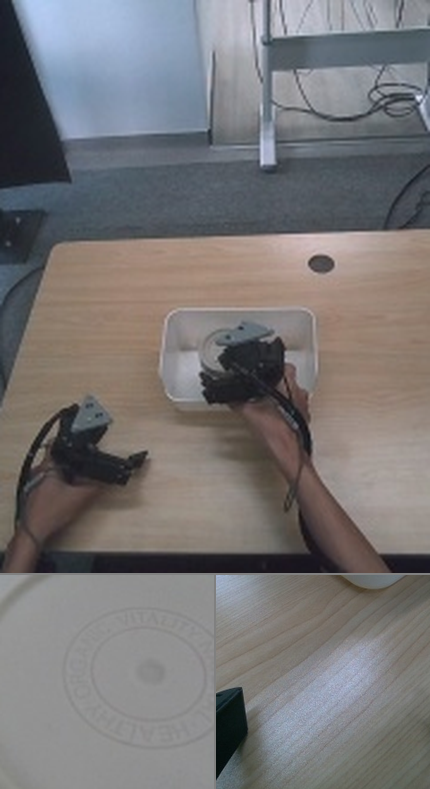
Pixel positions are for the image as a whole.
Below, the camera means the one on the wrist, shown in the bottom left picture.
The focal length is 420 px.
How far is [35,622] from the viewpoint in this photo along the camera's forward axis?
0.275ft

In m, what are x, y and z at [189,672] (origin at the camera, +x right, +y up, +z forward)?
(0.016, 0.002, 0.081)

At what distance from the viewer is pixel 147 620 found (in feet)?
0.282

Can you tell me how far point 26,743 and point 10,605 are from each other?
30mm

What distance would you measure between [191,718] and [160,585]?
0.099ft

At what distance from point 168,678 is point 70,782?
2.8 centimetres

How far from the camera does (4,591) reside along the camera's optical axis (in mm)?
84

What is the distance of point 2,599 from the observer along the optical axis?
8.4cm

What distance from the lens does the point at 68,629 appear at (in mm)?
84

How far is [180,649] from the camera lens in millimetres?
84

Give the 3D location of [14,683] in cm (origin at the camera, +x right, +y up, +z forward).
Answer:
(-1.7, 0.0, 7.7)

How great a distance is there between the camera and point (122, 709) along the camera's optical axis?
0.253ft

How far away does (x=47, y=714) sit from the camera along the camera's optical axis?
0.246ft

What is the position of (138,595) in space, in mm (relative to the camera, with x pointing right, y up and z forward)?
(6, 18, 88)

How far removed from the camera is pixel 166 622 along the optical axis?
8.6cm

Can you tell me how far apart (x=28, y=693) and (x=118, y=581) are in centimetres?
3.1
